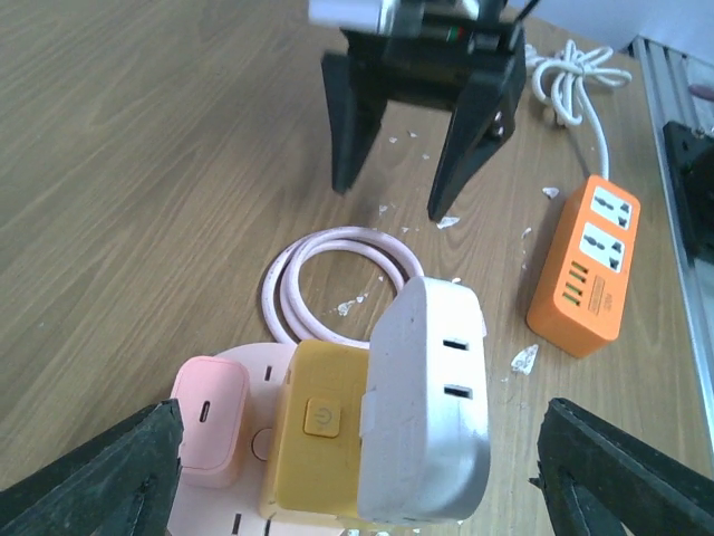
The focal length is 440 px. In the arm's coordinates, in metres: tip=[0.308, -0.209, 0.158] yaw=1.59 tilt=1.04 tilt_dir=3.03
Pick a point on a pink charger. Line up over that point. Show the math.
Pink charger: pixel (212, 388)
Where the gripper would land: (320, 474)
Offset right in the picture: about -0.040 m
Offset up in the picture: about 0.031 m
Picture right, in the arm's axes = (cos(yaw), sin(yaw)) = (cos(1.59), sin(1.59)) = (-0.019, 1.000)
Picture up, in the arm's axes = (-sin(yaw), cos(yaw)) = (-1.000, -0.019)
Move = offset right * picture right + offset up * picture up = -0.040 * (-0.019, 1.000) + 0.031 * (-1.000, -0.019) = (-0.030, -0.041) m
Target = tip + move = (0.308, -0.209) + (-0.030, -0.041) = (0.278, -0.250) m
Length of the move = sqrt((-0.030)^2 + (-0.041)^2) = 0.051 m
Already lined up (within 0.02 m)? 0.051 >= 0.02, so no
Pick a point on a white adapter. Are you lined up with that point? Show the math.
White adapter: pixel (425, 463)
Where the gripper would land: (320, 474)
Offset right in the picture: about 0.015 m
Offset up in the picture: about -0.006 m, ignoring height (the point only appears above the landing spot because of the viewpoint)
Picture right, in the arm's axes = (cos(yaw), sin(yaw)) = (cos(1.59), sin(1.59)) = (-0.019, 1.000)
Picture up, in the arm's axes = (-sin(yaw), cos(yaw)) = (-1.000, -0.019)
Move = offset right * picture right + offset up * picture up = 0.015 * (-0.019, 1.000) + (-0.006) * (-1.000, -0.019) = (0.006, 0.015) m
Target = tip + move = (0.308, -0.209) + (0.006, 0.015) = (0.314, -0.194) m
Length of the move = sqrt(0.006^2 + 0.015^2) = 0.016 m
Lined up (within 0.02 m)? 0.016 < 0.02, so yes
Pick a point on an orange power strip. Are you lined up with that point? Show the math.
Orange power strip: pixel (578, 300)
Where the gripper would land: (320, 474)
Offset right in the picture: about 0.176 m
Offset up in the picture: about 0.118 m
Picture right, in the arm's axes = (cos(yaw), sin(yaw)) = (cos(1.59), sin(1.59)) = (-0.019, 1.000)
Picture up, in the arm's axes = (-sin(yaw), cos(yaw)) = (-1.000, -0.019)
Move = offset right * picture right + offset up * picture up = 0.176 * (-0.019, 1.000) + 0.118 * (-1.000, -0.019) = (-0.121, 0.174) m
Target = tip + move = (0.308, -0.209) + (-0.121, 0.174) = (0.187, -0.035) m
Length of the move = sqrt((-0.121)^2 + 0.174^2) = 0.212 m
Lined up (within 0.02 m)? 0.212 >= 0.02, so no
